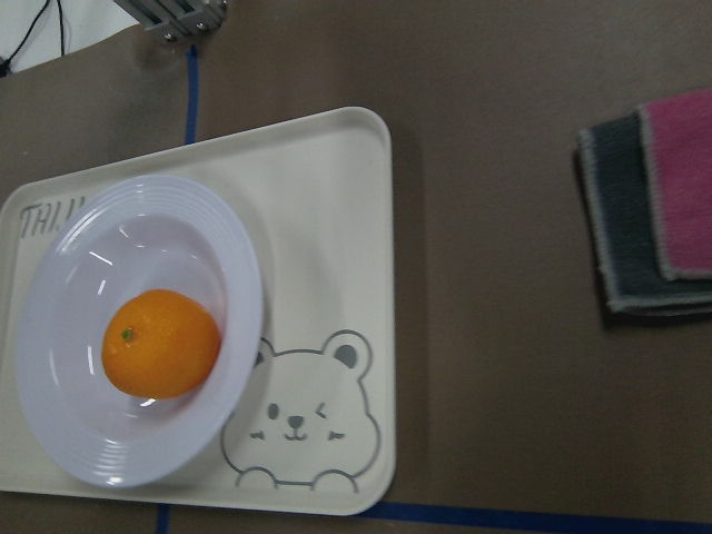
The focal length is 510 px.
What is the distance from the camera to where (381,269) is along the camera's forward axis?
0.34 meters

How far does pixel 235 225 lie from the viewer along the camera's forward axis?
1.182 ft

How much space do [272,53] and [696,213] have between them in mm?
315

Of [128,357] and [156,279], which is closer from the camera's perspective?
[128,357]

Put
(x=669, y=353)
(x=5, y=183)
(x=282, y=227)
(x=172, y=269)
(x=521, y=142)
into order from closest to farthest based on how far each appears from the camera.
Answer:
1. (x=669, y=353)
2. (x=521, y=142)
3. (x=282, y=227)
4. (x=172, y=269)
5. (x=5, y=183)

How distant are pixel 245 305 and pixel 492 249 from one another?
163 mm

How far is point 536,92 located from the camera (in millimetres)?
325

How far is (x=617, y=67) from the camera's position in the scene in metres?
0.31

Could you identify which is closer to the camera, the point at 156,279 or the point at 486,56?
the point at 486,56

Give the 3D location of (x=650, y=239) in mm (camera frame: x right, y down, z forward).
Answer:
(158, -14, 276)

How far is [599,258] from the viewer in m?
0.29

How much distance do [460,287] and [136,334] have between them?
20.6 cm

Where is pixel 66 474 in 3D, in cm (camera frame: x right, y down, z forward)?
(-22.4, 16.2, 39.4)

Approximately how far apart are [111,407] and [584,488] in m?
0.32

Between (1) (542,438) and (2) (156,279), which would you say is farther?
(2) (156,279)

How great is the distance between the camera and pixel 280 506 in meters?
0.32

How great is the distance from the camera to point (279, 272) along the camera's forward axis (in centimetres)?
36.6

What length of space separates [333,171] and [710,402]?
26.3 centimetres

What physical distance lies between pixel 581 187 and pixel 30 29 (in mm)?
560

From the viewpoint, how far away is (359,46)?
379 millimetres

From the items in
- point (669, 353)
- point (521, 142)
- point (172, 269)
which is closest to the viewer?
point (669, 353)

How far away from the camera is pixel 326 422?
1.088 ft

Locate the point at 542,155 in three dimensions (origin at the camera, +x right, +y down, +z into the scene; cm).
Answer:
(11.4, -6.8, 31.6)
